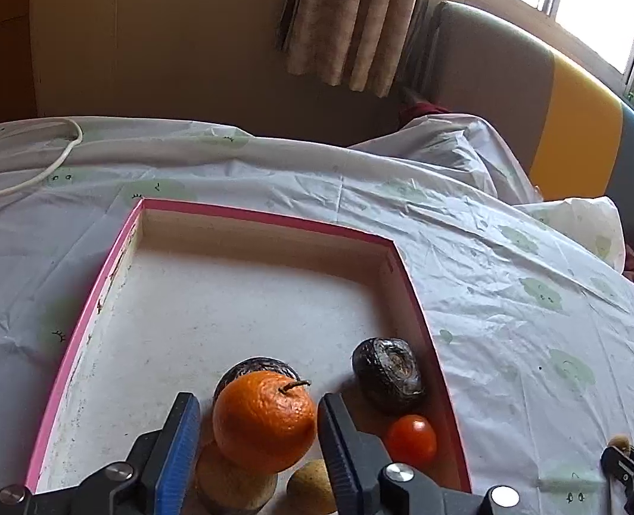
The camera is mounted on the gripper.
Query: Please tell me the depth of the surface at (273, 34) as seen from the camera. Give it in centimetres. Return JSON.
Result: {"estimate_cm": 102.0}
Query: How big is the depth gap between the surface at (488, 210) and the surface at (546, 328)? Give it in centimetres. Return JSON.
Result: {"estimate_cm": 14.3}
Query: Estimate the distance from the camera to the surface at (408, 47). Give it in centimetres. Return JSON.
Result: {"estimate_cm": 98.1}
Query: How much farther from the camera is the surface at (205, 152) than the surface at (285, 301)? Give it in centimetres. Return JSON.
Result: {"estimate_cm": 11.4}
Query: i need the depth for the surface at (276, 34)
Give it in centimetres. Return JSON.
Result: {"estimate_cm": 101.4}
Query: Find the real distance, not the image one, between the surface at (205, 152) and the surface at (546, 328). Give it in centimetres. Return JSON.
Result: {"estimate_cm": 37.4}
